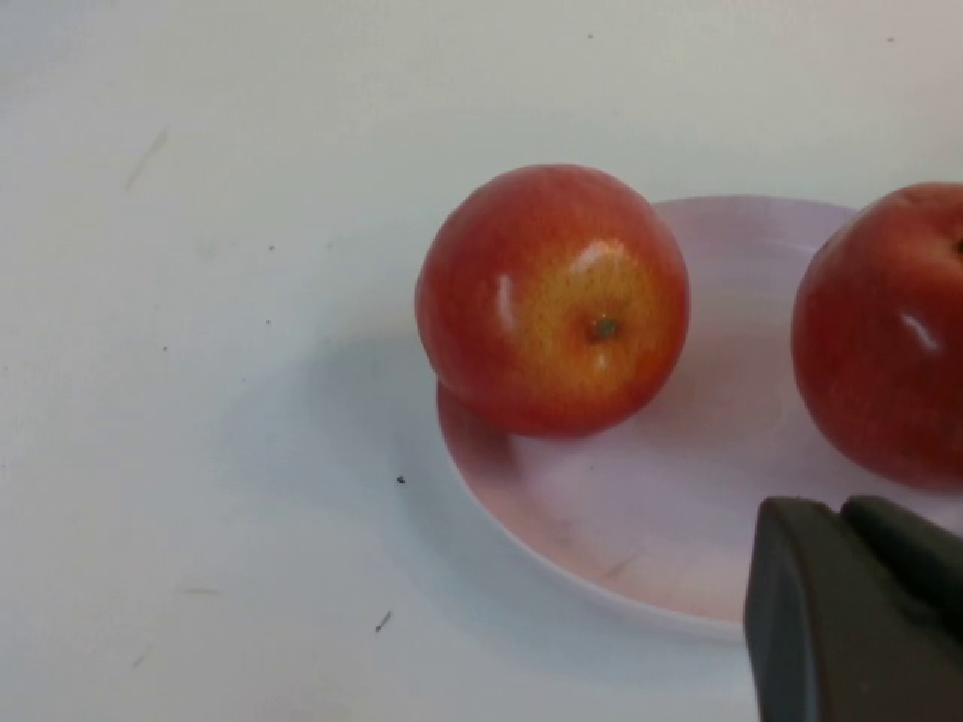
- Checking: how far is the apple at [552, 301] from the pink plate at [662, 513]?
[A] 81 mm
[B] 128 mm
[C] 202 mm
- A
- How wide do my fingers need to spread to hold the apple at [552, 301]?
[A] 72 mm
[B] 118 mm
[C] 194 mm
[D] 44 mm
- A
- The apple at [552, 301] — depth?
[A] 145 mm
[B] 224 mm
- B
